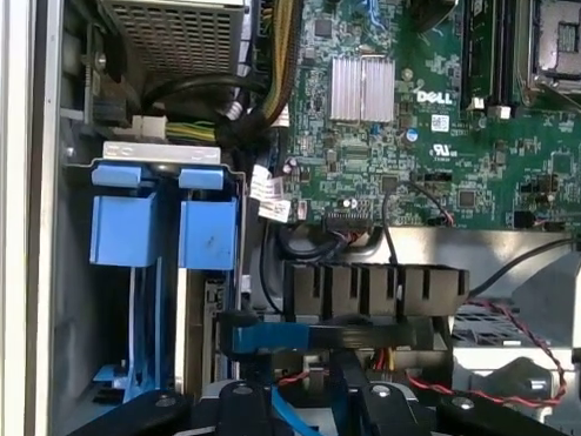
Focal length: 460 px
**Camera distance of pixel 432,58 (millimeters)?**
It's 335 mm away.

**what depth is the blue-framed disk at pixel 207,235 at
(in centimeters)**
The camera is 17.8 cm from the blue-framed disk at pixel 207,235.

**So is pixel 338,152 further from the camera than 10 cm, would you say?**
Yes.

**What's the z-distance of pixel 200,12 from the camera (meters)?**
Approximately 0.173 m.

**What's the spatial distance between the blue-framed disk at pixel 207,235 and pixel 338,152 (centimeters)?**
They're about 17.1 cm apart.

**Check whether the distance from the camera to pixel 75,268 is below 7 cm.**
No.

